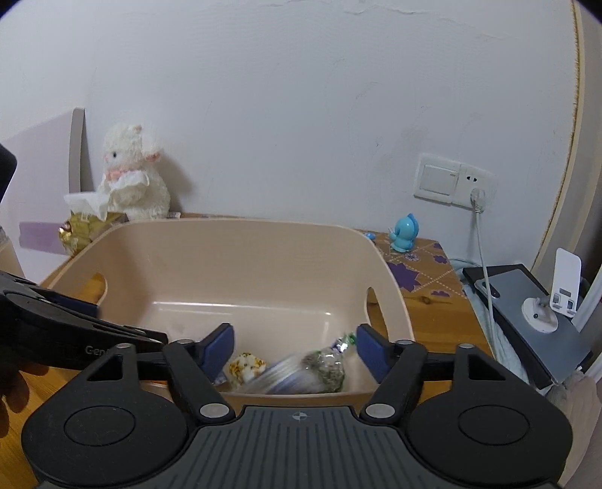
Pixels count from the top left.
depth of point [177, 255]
It's 30.8cm away.
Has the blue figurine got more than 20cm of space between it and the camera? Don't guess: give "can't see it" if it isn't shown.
yes
